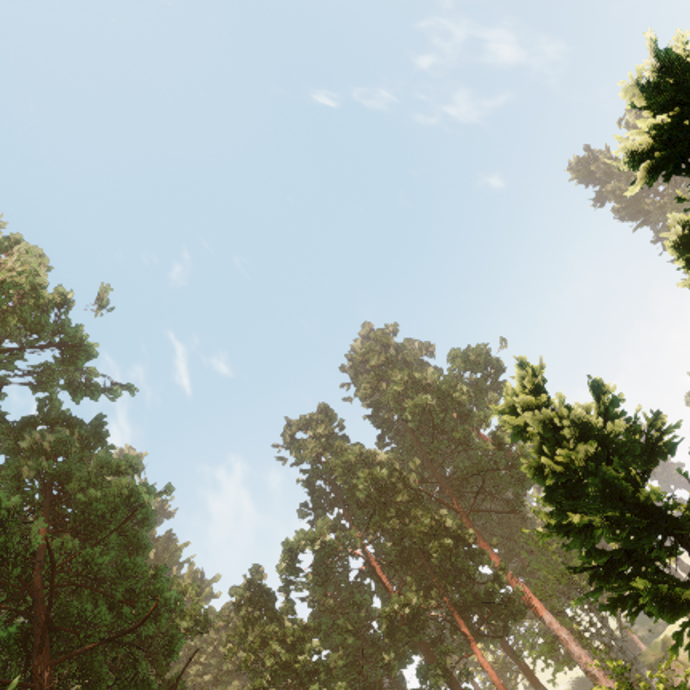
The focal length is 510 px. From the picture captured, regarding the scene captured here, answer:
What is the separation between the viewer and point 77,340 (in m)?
31.7

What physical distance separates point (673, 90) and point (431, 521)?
31.3m

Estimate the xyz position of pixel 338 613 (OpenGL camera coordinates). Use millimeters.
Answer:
(-276, -20204, -37129)

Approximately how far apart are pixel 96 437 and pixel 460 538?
22439 mm

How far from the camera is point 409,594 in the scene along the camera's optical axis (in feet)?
99.7

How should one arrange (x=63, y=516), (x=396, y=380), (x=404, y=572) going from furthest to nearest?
(x=396, y=380) > (x=404, y=572) > (x=63, y=516)

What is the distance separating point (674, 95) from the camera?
3.92m

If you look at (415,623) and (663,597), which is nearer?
(663,597)

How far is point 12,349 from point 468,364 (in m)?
36.9

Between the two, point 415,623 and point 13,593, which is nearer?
point 13,593

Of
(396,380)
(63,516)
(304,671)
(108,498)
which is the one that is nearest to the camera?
(108,498)

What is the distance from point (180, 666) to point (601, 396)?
170 feet

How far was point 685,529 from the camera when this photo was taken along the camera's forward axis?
1063cm

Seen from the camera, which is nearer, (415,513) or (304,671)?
(304,671)

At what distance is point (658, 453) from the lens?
1250cm

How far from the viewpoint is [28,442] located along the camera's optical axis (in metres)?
26.7

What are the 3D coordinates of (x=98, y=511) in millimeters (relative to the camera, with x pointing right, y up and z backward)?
(-10117, -7091, -22233)

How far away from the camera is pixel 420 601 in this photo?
3053cm

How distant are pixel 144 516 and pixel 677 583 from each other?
72.5 feet

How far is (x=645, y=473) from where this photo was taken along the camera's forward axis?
41.1ft

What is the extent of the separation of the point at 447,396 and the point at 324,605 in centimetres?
1969

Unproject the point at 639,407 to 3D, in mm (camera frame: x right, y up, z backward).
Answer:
(8859, -1903, -14326)

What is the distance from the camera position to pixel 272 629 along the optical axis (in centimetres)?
3032
